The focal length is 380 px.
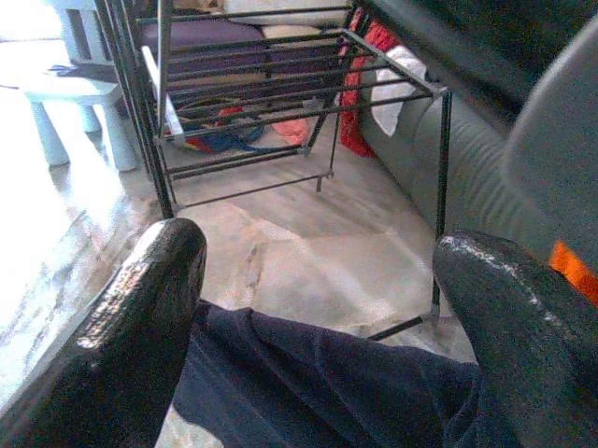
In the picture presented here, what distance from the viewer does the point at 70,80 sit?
1156 mm

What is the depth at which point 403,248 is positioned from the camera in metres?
1.088

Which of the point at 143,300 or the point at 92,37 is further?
the point at 92,37

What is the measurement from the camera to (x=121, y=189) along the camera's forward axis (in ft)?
3.959

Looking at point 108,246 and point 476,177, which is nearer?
point 476,177

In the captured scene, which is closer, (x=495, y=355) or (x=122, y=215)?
(x=495, y=355)

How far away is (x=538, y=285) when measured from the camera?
6.8 centimetres

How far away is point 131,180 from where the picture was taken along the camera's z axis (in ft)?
4.061

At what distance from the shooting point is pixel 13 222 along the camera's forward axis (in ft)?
3.555

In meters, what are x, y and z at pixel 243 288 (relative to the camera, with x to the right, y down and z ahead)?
(-0.152, 0.171, 0.964)

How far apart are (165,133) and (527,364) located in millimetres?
646

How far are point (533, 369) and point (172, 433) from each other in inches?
32.04

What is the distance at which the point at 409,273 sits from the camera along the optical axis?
1.026 m

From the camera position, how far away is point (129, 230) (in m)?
1.084

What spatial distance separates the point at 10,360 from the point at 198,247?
974 mm

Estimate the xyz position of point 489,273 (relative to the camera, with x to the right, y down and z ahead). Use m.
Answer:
(0.038, 0.011, 0.078)

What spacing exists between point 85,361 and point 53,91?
132.7cm

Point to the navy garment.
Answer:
(318, 382)
